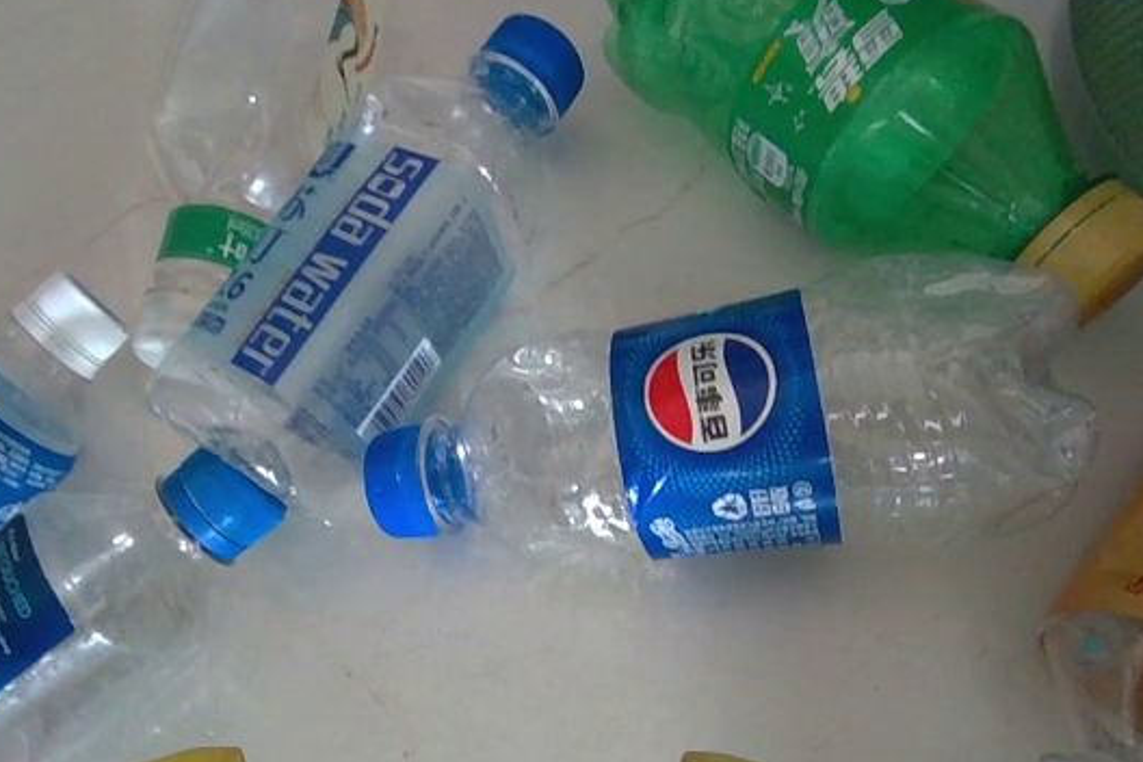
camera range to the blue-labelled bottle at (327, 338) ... 21.3 centimeters
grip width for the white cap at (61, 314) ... 2.0 centimeters
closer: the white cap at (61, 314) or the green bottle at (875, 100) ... The green bottle
